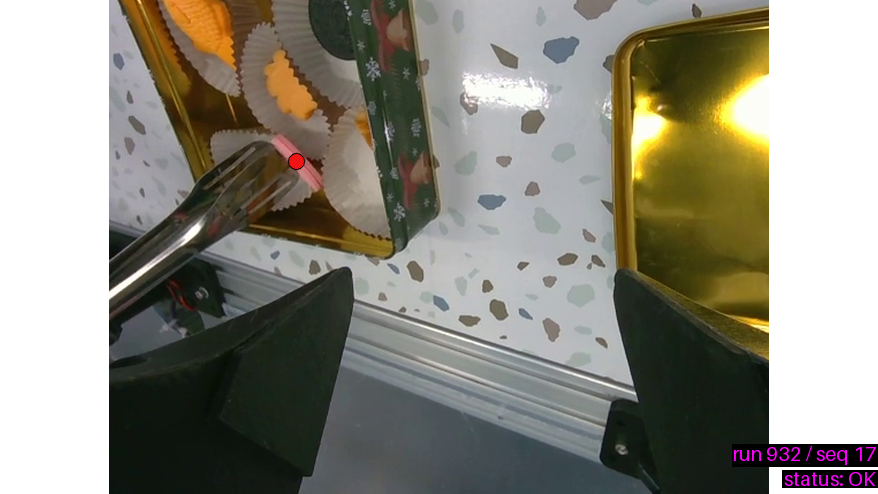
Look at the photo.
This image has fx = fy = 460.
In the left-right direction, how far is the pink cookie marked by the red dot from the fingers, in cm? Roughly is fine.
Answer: left: 13
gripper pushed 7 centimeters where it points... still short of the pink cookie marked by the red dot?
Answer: Yes.
